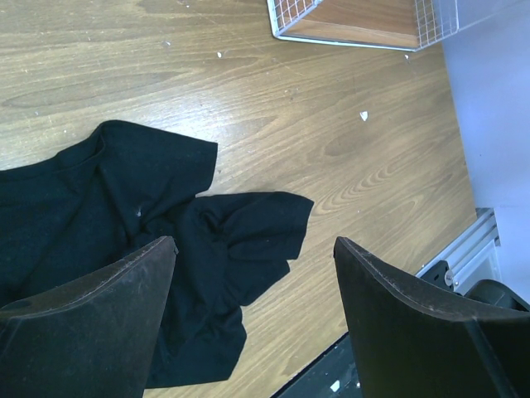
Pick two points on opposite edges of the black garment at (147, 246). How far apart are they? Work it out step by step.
True size ≈ 26.3 cm
Edge pixels: (7, 171), (250, 302)
Size in pixels = √((250 − 7)² + (302 − 171)²) = 276 px
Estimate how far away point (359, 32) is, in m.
0.475
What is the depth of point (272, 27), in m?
0.401
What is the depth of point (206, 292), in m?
0.312
